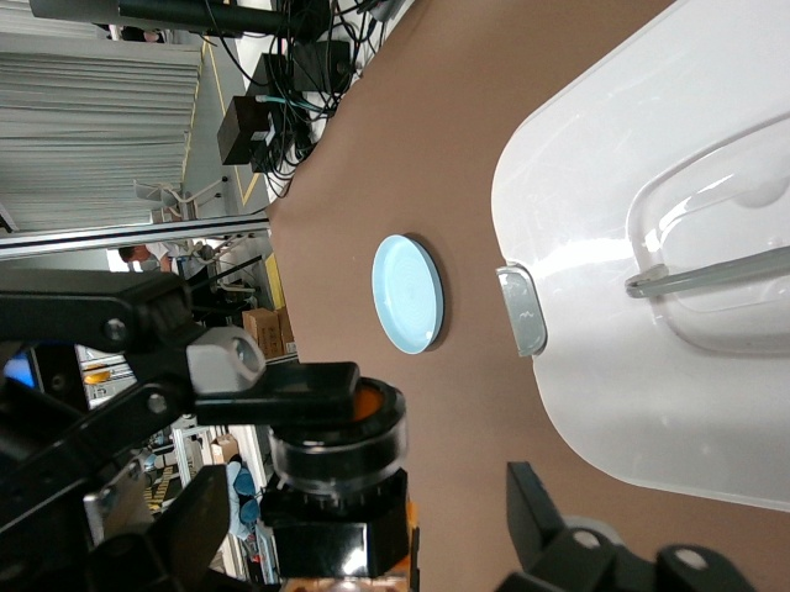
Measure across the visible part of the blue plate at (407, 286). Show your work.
True span ~ 18.3 cm
Opposite edges: (407, 238), (407, 353)
Span in pixels = 353 - 238 = 115 px
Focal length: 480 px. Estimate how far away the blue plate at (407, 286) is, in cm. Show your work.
Distance from the camera = focal length * true span / span in pixels = 480 * 18.3 / 115 = 76.4 cm
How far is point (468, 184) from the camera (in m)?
0.591
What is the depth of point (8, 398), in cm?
20.4
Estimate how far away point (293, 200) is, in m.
1.148
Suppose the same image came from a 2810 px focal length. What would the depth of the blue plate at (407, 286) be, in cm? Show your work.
Distance from the camera = focal length * true span / span in pixels = 2810 * 18.3 / 115 = 447.2 cm
